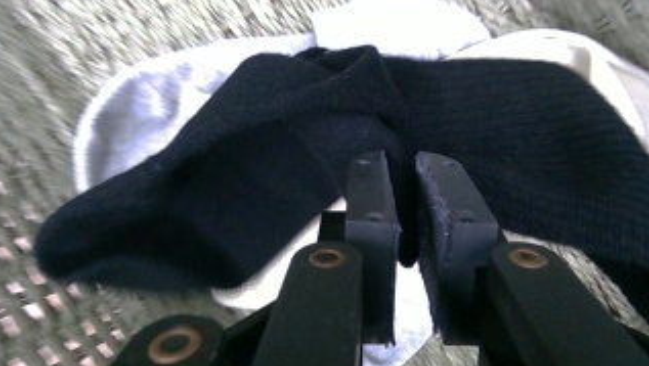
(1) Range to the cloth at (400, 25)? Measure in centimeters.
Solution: roughly 15.3 cm
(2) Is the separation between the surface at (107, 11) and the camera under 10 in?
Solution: yep
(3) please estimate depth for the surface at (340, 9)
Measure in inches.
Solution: roughly 6.1 in
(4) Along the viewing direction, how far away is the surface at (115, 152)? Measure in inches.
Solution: roughly 6.5 in
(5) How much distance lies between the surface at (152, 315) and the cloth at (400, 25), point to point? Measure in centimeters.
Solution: roughly 15.8 cm
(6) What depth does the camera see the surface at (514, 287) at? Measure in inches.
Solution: roughly 2.4 in
